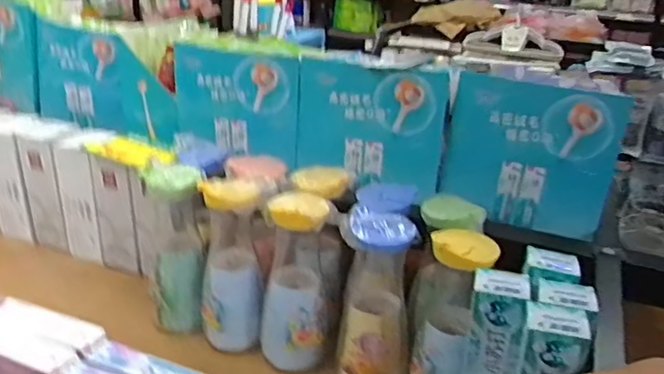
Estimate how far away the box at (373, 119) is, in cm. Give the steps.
Edge pixels: (297, 128), (444, 128)
Actual size ≈ 22.2 cm
Size in pixels = 444 − 297 = 147 px
Focal length ≈ 580 px
Distance from the camera = focal length × actual size / size in pixels = 580 × 22.2 / 147 = 87.6 cm
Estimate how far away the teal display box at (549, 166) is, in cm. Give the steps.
Edge pixels: (447, 136), (614, 172)
Actual size ≈ 24.0 cm
Size in pixels = √((614 − 447)² + (172 − 136)²) = 171 px
Distance from the camera = focal length × actual size / size in pixels = 580 × 24.0 / 171 = 81.4 cm
